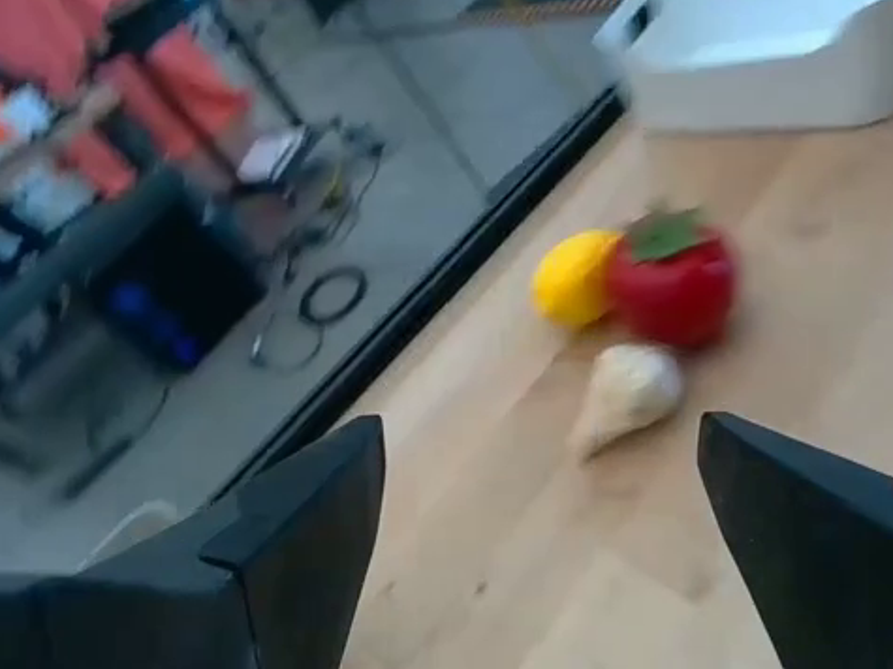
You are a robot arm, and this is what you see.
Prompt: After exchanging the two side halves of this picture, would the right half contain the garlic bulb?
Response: no

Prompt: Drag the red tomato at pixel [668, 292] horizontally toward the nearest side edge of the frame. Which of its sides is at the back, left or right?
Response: left

